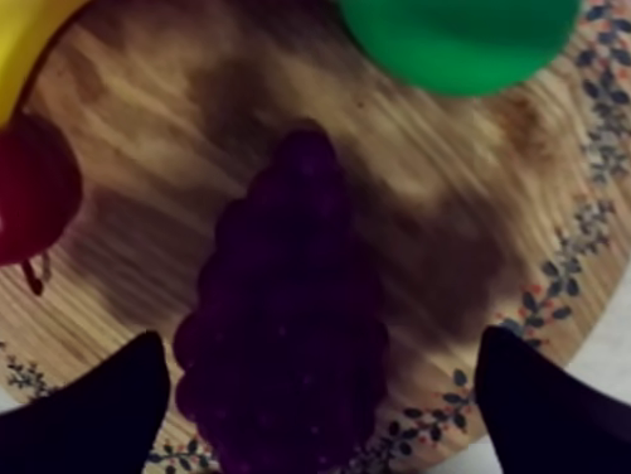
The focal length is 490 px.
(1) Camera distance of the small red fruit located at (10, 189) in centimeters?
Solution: About 12.9 centimeters
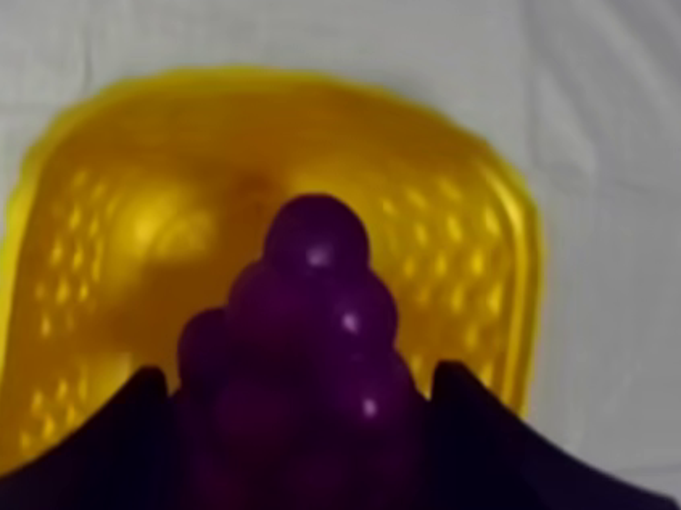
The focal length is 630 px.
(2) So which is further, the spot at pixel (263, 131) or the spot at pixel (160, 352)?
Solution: The spot at pixel (160, 352)
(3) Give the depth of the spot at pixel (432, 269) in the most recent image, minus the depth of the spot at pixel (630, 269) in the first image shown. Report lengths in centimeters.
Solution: 10.6 centimeters
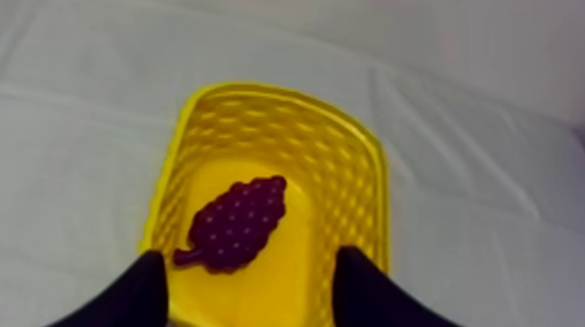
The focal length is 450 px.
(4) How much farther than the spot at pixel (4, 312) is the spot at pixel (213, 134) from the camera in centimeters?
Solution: About 10.7 centimeters
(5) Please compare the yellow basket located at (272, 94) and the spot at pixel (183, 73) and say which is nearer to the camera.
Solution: The yellow basket located at (272, 94)
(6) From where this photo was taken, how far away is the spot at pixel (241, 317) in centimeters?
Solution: About 37.5 centimeters
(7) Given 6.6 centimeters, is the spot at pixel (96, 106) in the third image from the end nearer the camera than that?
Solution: No
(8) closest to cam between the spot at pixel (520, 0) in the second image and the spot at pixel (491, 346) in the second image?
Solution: The spot at pixel (491, 346) in the second image
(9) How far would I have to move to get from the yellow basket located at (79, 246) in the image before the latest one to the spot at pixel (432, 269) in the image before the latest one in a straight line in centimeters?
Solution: About 14.7 centimeters
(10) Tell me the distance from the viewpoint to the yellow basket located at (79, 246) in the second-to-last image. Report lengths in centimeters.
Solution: About 23.0 centimeters
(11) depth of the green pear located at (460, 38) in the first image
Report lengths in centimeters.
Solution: About 9.8 centimeters
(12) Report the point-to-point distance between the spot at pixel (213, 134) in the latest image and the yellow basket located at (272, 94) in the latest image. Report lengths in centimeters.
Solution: About 6.8 centimeters
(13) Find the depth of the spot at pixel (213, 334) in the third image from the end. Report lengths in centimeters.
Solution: About 12.8 centimeters
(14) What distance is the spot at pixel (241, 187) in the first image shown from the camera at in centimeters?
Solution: About 16.0 centimeters
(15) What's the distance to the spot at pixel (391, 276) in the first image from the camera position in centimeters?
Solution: About 16.5 centimeters
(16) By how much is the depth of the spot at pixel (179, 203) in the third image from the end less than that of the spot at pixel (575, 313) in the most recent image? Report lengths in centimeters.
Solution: 33.8 centimeters
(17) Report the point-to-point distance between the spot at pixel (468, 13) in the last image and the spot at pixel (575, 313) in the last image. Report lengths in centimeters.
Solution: About 44.3 centimeters
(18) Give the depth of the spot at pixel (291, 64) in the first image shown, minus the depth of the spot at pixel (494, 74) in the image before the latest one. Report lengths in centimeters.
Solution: -17.3 centimeters
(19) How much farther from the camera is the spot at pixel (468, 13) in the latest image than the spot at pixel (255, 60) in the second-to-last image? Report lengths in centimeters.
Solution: 27.2 centimeters
